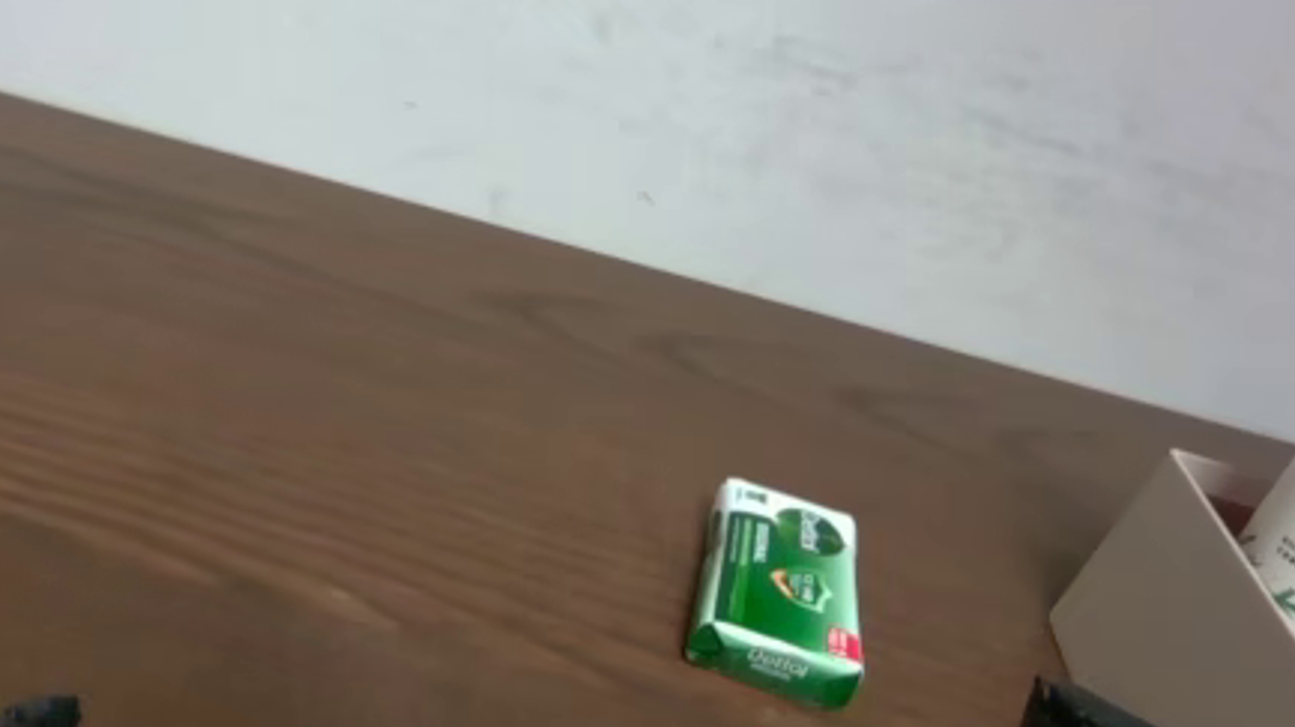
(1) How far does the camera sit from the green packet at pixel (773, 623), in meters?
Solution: I'd estimate 0.331m.
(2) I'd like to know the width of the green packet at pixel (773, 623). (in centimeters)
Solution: roughly 5.6cm
